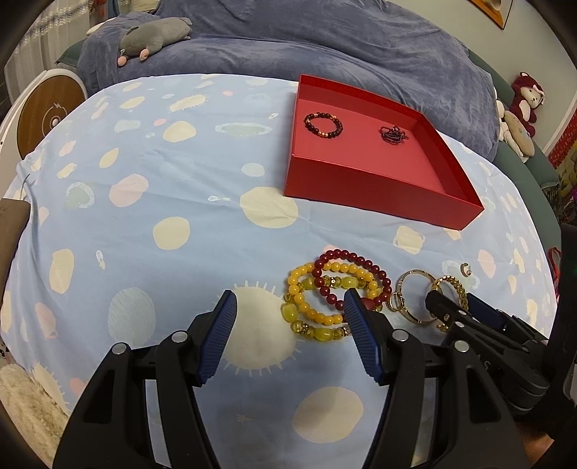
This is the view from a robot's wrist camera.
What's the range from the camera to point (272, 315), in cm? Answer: About 15.0 centimetres
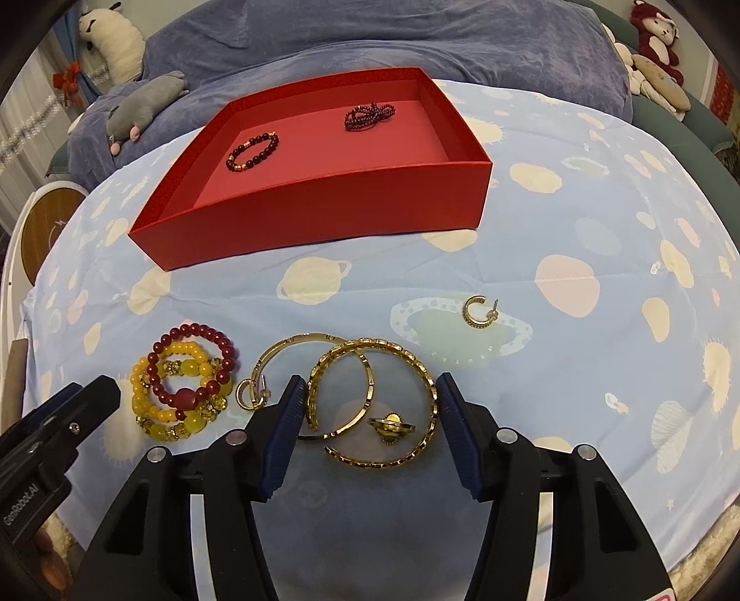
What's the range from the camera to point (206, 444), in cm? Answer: About 12.2 centimetres
